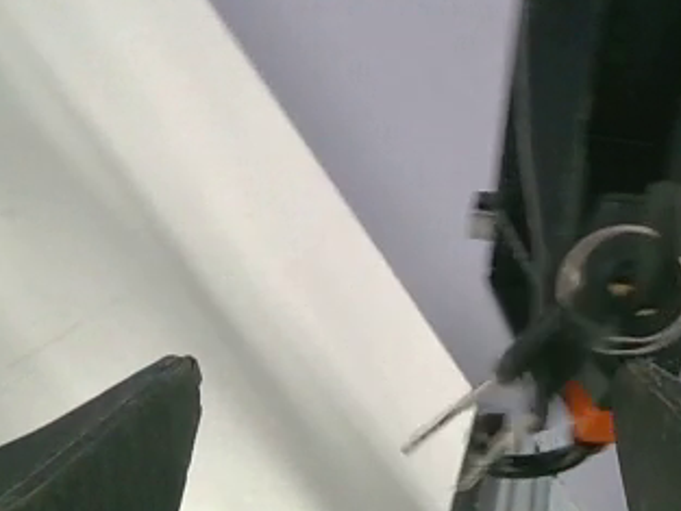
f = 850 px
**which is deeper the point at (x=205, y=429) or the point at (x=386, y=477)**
The point at (x=386, y=477), it's more distant.

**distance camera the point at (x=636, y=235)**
It's about 14 centimetres away.

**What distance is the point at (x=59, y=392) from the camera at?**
34 centimetres, roughly.

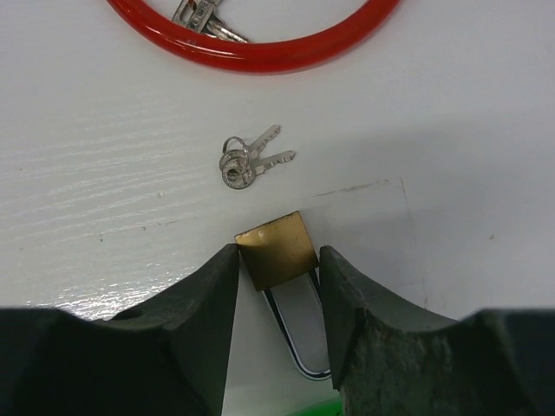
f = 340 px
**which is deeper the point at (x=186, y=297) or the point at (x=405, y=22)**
The point at (x=405, y=22), it's more distant.

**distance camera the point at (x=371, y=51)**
It's about 16 centimetres away.

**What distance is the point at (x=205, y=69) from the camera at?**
16 centimetres, roughly.

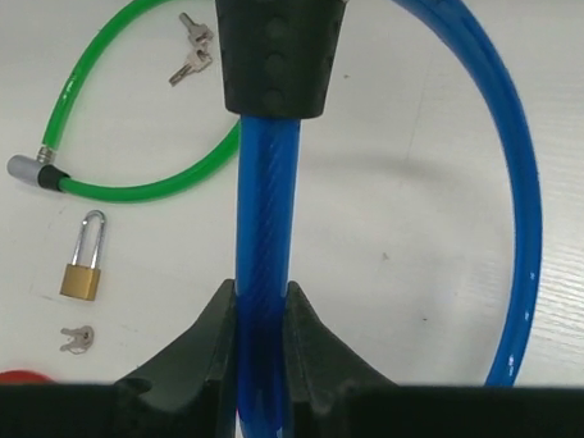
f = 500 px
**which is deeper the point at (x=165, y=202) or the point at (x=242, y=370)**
The point at (x=165, y=202), it's more distant.

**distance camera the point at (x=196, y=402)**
It's about 6 centimetres away.

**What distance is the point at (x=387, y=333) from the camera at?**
31 centimetres, roughly.

